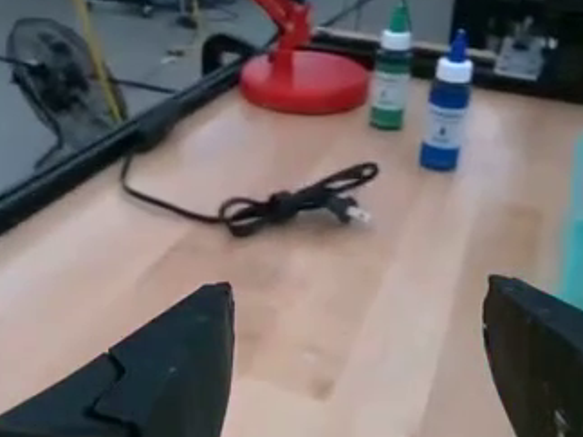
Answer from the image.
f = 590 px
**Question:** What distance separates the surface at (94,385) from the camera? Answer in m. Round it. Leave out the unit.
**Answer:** 0.07

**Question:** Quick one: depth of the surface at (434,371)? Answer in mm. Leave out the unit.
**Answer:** 335

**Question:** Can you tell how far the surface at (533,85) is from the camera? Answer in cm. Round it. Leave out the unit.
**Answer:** 72

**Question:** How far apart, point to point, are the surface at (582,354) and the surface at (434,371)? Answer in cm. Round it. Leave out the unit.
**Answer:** 27

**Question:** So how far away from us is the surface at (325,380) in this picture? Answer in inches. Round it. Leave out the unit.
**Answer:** 13

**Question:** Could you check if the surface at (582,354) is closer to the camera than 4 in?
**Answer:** yes

